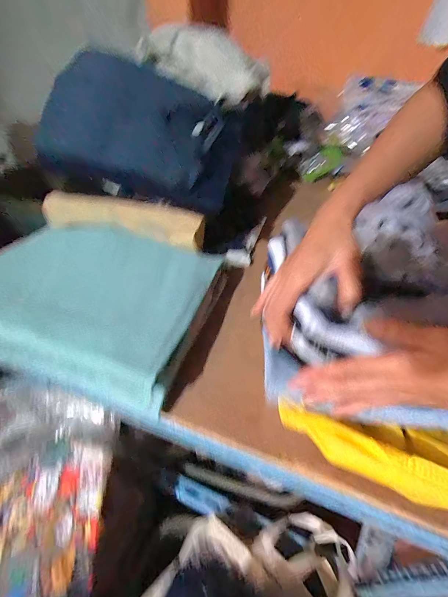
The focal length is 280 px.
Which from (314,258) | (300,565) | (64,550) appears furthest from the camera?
(300,565)

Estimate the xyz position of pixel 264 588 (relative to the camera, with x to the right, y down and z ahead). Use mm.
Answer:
(65, 465, 442)

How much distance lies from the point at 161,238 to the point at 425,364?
0.399 meters

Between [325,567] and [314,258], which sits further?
[325,567]

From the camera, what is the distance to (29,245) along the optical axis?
51.6 cm

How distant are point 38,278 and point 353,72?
1.207m

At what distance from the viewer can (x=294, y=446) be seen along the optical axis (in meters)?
0.302

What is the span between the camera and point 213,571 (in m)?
0.460

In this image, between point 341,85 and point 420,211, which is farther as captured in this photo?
point 341,85

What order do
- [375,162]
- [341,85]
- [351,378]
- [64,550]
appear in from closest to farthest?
1. [351,378]
2. [375,162]
3. [64,550]
4. [341,85]

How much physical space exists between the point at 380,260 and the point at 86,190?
0.745 meters

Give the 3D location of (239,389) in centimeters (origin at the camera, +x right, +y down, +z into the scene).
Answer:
(2.1, 12.0, 36.4)

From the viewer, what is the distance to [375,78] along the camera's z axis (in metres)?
0.983

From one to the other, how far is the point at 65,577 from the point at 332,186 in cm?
105.1

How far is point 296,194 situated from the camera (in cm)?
91.4

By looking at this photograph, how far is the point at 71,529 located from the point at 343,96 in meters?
1.426

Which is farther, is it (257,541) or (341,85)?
(341,85)

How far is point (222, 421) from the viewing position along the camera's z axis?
332mm

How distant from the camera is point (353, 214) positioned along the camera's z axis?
0.283m

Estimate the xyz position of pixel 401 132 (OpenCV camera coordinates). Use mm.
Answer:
(208, -195, 323)

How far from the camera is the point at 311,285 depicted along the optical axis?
266mm

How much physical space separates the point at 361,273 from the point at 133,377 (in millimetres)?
263

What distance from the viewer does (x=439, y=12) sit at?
2.703ft
